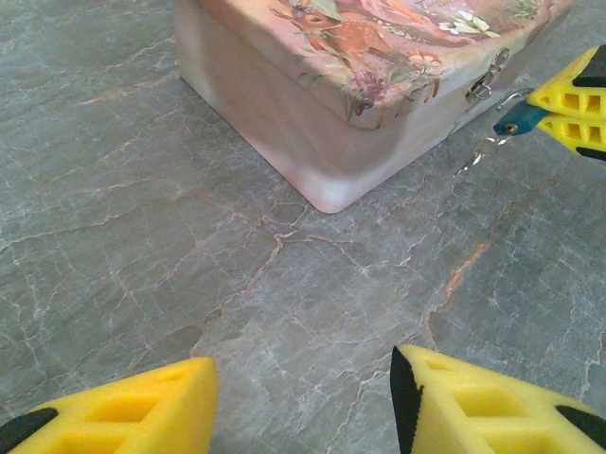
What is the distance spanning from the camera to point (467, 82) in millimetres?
209

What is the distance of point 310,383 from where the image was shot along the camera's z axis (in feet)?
0.58

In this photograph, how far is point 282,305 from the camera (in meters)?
0.20

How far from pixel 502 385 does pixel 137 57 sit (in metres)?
0.32

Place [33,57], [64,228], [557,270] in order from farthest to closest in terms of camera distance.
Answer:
[33,57] → [557,270] → [64,228]

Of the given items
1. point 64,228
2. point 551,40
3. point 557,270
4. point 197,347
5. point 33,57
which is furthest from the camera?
point 551,40

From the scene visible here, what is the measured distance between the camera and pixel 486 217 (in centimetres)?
25.4

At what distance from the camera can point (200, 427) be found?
7.8 cm

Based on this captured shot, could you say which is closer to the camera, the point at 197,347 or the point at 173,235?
the point at 197,347

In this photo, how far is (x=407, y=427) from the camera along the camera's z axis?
0.245 ft

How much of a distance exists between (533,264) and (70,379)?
26.6 cm

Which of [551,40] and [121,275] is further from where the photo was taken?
[551,40]

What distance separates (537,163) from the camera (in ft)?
0.97

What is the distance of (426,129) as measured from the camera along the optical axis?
23.8 centimetres

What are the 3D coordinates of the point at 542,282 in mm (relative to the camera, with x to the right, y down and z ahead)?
(153, 34, 231)

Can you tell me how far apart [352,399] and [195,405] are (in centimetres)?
12.0

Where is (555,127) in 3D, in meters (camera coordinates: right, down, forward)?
(0.154, -0.061, 0.222)

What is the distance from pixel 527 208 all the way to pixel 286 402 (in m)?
0.22

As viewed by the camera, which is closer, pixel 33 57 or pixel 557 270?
pixel 557 270

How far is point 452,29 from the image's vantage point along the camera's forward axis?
0.708 feet

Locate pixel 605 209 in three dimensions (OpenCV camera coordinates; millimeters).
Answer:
(232, -14, 278)

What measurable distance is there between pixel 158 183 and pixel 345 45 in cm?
13.2

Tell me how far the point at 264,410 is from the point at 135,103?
0.22m
